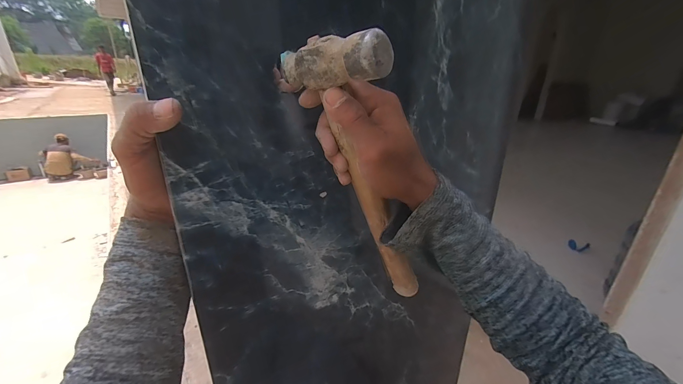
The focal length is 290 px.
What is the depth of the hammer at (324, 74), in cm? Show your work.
Edges: (373, 27), (400, 295)
True size across the view ~ 28.1 cm
Size in the image = sqrt((400 - 373)**2 + (295 - 27)**2) = 269 px
Depth = focal length * true size / size in the image = 290 * 28.1 / 269 = 30.3 cm
